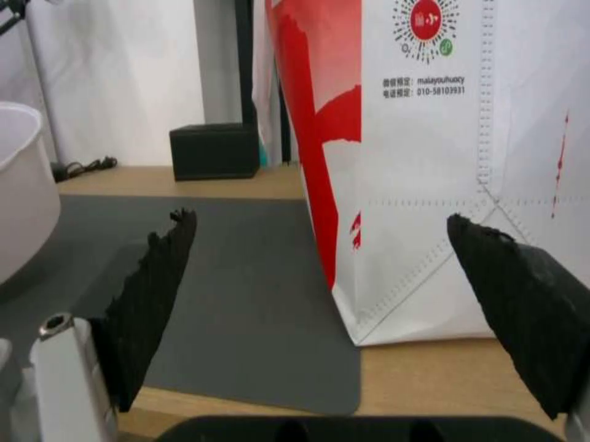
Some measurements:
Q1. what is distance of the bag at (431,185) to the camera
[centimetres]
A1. 22.3 cm

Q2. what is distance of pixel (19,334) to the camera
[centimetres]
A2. 29.7 cm

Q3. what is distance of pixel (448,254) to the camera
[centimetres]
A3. 23.3 cm

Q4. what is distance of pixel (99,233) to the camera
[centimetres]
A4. 49.8 cm

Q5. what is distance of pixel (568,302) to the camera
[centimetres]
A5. 7.3 cm

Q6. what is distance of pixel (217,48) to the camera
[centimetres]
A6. 91.5 cm

